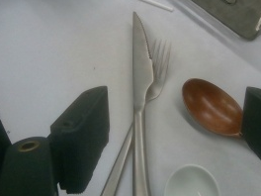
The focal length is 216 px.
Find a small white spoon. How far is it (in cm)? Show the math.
Location: (193, 185)
Endpoints: (166, 184), (216, 184)
Apparent span = 216 - 166 = 50 px
Actual span ≈ 3.8 cm
Distance from the camera = focal length × actual span / apparent span = 216 × 3.8 / 50 = 16.4 cm
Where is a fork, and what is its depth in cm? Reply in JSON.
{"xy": [157, 71], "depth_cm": 22.9}
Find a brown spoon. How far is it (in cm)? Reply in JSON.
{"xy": [210, 105], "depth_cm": 19.2}
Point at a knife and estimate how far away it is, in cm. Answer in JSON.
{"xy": [142, 85], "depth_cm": 20.8}
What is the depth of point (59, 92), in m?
0.224
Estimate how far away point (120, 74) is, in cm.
23.3
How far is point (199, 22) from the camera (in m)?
0.269
